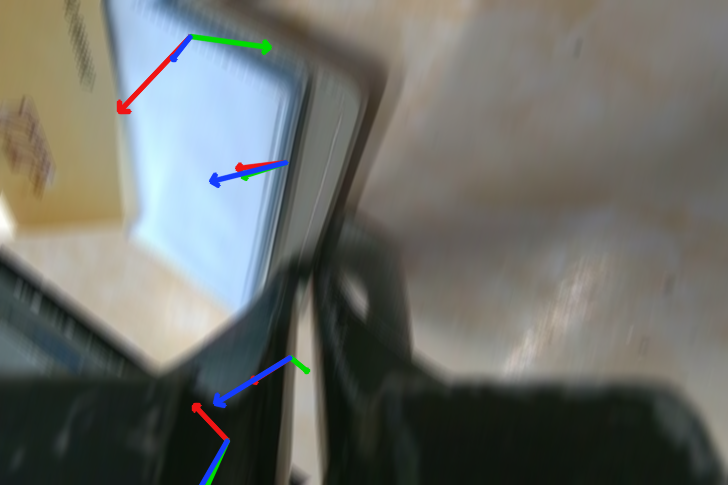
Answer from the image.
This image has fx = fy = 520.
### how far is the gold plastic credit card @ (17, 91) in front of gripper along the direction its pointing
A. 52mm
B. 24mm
B. 24mm

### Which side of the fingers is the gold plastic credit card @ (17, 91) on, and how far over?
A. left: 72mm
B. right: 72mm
A. left: 72mm

